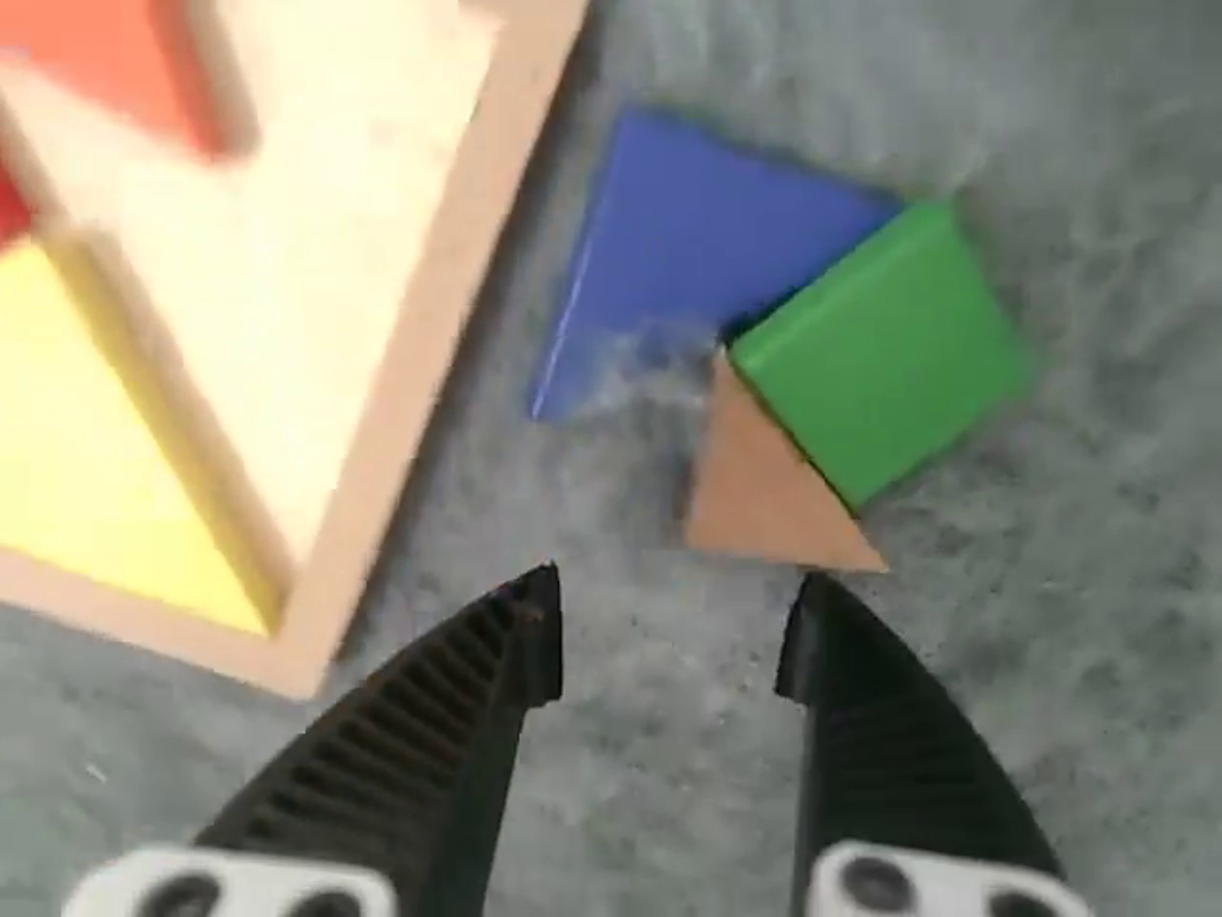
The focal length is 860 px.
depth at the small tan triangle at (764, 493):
13.8 centimetres
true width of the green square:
3.6 centimetres
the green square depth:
12.8 centimetres
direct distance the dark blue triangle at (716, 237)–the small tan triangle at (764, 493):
4.1 centimetres
